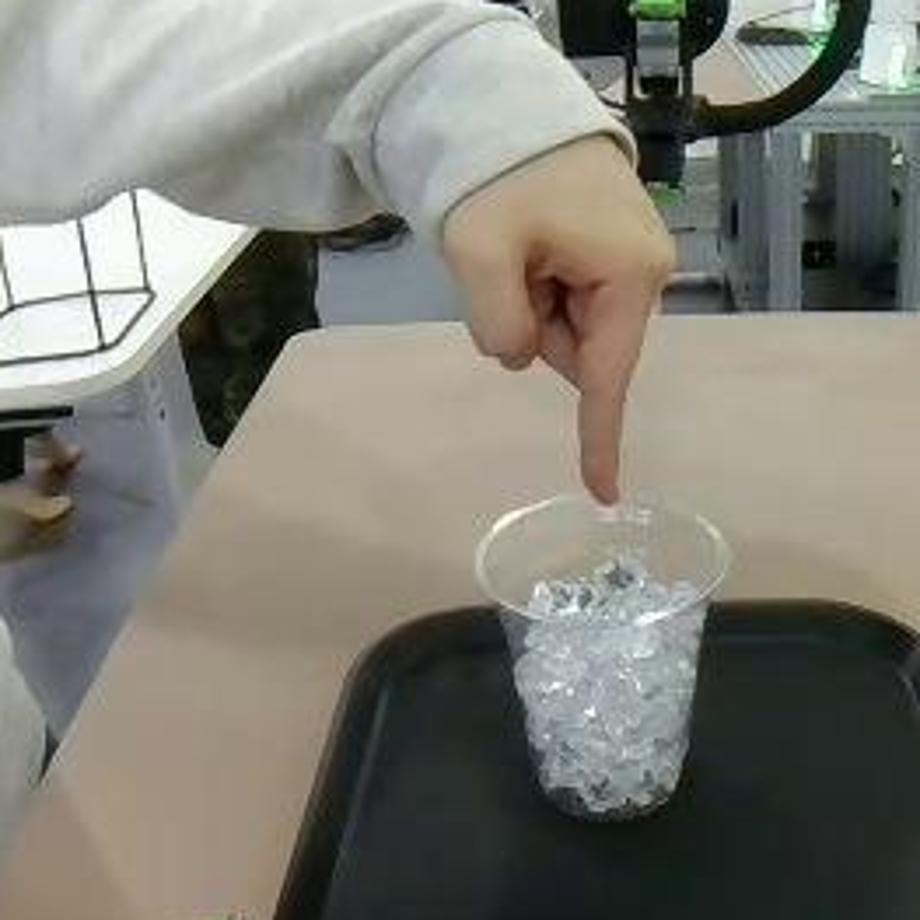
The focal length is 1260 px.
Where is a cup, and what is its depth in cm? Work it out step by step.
Pixel: (620, 732)
Edge pixels: (601, 505), (601, 820)
Size in the image = 820 - 505 = 315 px
Real size ≈ 12.2 cm
Depth = focal length * real size / size in the image = 1260 * 12.2 / 315 = 48.8 cm
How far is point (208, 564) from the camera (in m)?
0.658
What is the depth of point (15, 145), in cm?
46.1
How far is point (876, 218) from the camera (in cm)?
292.5
